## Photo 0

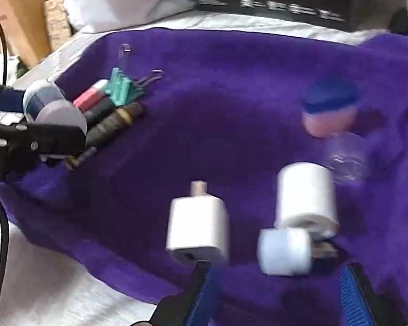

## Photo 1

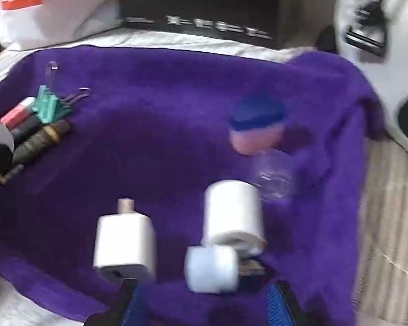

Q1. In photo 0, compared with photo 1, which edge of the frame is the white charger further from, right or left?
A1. Left

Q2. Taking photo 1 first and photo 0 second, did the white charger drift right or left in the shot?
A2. Right

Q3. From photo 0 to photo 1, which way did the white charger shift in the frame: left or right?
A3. Left

